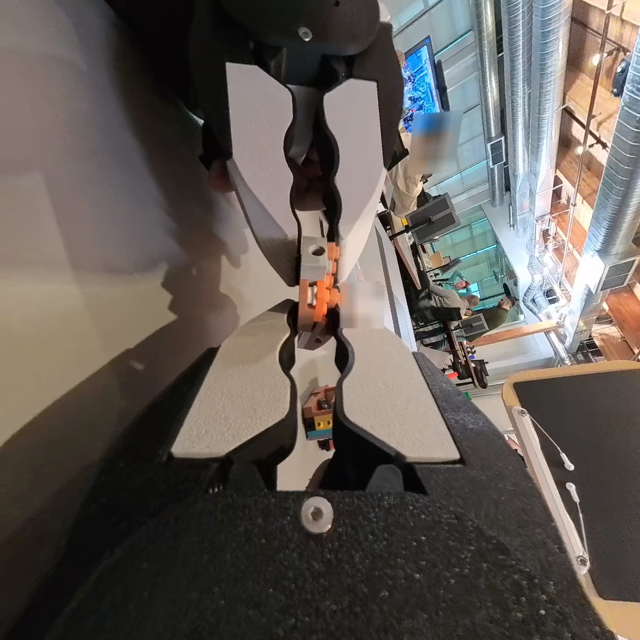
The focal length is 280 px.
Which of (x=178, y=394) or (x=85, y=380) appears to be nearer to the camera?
(x=178, y=394)

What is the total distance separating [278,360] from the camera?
0.09 m

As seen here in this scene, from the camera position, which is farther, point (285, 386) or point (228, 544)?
point (285, 386)

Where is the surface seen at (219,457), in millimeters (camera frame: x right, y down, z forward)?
(-23, 31, 62)

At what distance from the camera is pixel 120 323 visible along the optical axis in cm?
11.7

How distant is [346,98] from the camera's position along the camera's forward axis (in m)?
0.12

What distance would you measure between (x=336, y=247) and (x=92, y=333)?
10.3 cm

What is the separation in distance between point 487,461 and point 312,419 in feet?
0.50

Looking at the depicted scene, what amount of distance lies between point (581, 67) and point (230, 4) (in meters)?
5.74

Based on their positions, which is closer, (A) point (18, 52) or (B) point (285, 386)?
(B) point (285, 386)

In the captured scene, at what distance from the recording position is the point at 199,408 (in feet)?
0.24

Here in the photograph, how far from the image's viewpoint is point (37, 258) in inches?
3.92

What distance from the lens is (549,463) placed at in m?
0.44

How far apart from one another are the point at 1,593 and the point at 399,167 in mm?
2193

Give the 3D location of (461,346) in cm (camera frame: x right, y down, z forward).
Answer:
(234.5, 45.2, 464.8)

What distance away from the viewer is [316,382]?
0.24 m

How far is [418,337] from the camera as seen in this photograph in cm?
457.6

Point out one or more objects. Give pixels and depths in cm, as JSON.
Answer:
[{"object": "pale tabletop", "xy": [75, 276], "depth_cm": 10.8}, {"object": "orange lego assembly", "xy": [317, 304], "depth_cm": 10.9}]
